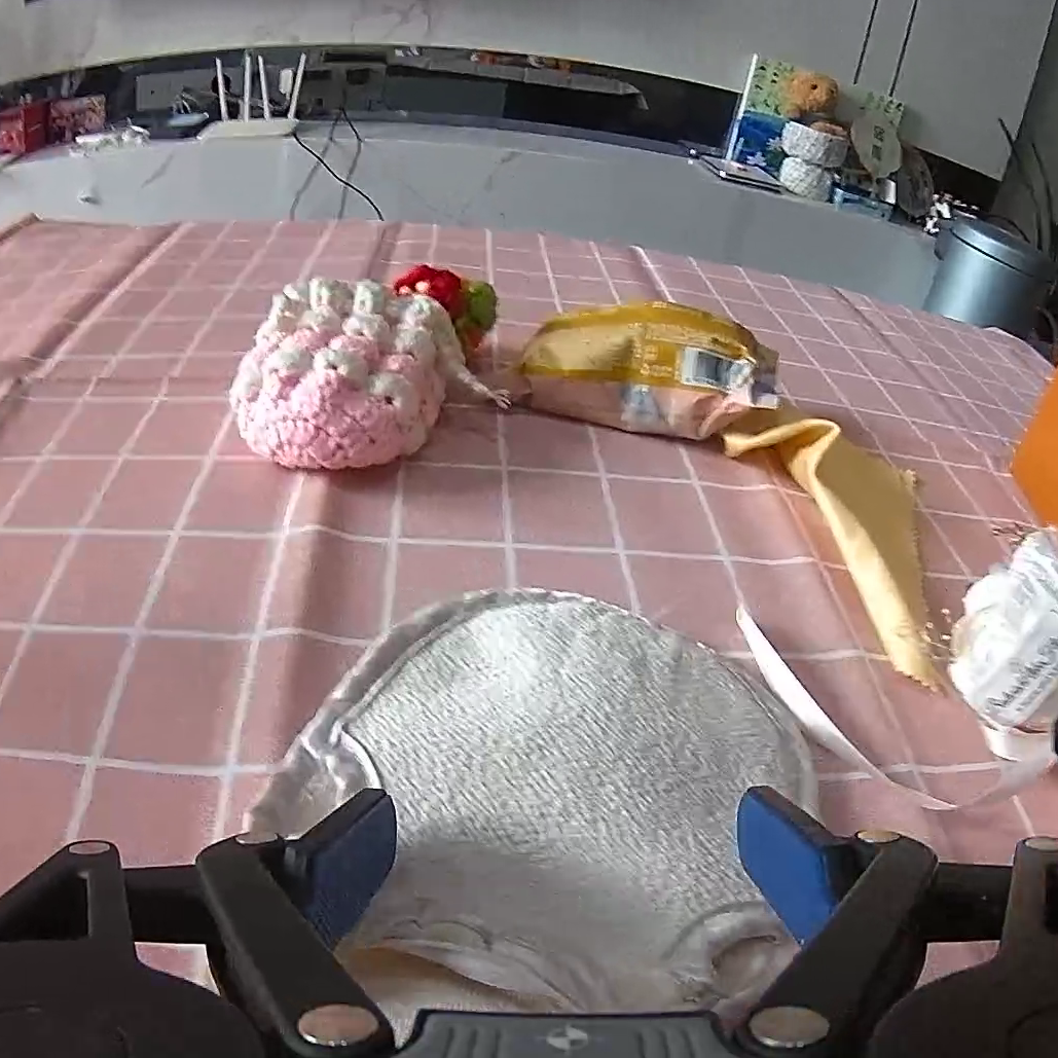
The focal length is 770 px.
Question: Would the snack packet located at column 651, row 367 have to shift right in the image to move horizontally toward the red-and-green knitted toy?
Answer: No

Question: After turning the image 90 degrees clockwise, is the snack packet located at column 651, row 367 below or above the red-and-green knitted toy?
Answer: Below

